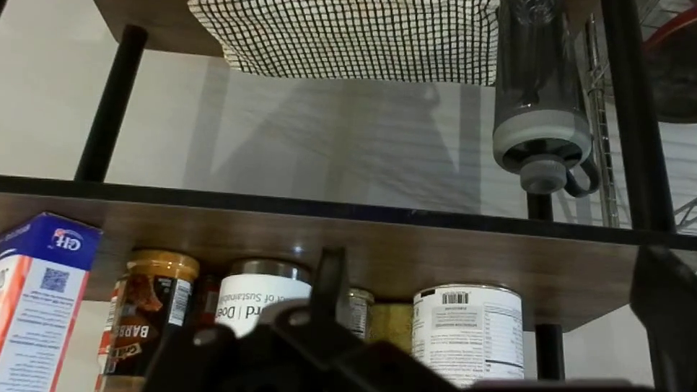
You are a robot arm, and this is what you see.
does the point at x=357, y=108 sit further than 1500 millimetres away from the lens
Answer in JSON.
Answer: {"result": false}
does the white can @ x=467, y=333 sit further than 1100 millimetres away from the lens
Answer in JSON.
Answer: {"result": false}
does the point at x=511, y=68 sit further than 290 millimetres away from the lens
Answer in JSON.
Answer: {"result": true}
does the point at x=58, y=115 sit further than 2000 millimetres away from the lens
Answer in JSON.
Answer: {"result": false}
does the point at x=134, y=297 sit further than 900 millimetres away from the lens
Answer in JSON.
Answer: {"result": false}
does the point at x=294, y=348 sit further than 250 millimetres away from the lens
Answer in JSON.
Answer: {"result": false}
